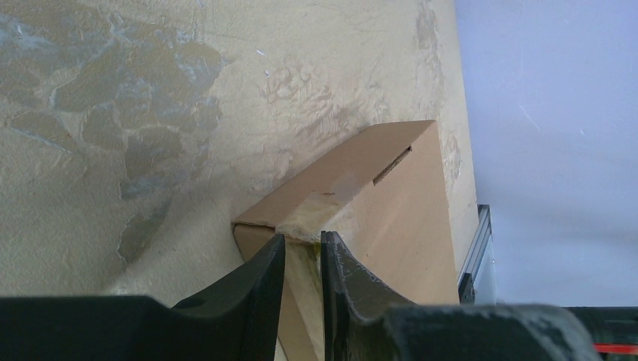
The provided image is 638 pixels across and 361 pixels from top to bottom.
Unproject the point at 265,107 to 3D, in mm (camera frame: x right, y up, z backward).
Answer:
(-37, 49, -206)

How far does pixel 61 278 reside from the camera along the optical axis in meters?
0.124

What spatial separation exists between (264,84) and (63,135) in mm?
111

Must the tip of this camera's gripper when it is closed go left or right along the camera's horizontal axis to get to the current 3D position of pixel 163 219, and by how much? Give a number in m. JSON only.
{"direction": "left", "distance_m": 0.070}

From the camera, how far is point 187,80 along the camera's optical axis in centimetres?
16.4

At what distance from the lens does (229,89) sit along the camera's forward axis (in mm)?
184

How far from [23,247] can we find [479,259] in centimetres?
70.3

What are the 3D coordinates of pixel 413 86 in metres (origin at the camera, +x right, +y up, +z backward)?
(0.108, 0.117, -0.391)

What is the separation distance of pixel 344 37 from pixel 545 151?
515 mm

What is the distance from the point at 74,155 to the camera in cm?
12.7

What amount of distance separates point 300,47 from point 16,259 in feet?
0.636

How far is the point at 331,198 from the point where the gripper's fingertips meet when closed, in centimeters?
3.5

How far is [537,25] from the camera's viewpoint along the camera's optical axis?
0.514 m

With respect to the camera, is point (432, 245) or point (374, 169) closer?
point (374, 169)

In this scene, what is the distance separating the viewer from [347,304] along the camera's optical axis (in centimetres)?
7.1

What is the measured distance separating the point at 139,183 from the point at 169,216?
0.071 ft

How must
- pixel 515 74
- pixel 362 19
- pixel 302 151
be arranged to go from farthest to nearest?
pixel 515 74 → pixel 362 19 → pixel 302 151

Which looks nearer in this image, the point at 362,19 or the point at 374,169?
the point at 374,169

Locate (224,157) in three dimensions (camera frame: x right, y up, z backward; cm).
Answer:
(-5.6, 1.5, -18.2)

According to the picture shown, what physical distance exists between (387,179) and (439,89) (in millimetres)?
325

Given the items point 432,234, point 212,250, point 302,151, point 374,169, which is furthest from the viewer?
point 432,234

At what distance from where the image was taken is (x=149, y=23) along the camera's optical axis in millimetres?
149

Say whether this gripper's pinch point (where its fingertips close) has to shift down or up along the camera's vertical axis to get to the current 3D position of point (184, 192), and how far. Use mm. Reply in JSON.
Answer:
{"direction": "up", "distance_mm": 20}

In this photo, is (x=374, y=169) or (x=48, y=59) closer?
(x=48, y=59)

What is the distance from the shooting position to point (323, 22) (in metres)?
0.251

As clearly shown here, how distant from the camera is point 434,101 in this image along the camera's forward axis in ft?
1.474

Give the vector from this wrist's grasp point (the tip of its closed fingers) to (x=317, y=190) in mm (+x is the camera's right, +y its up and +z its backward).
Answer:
(4, 20, -44)
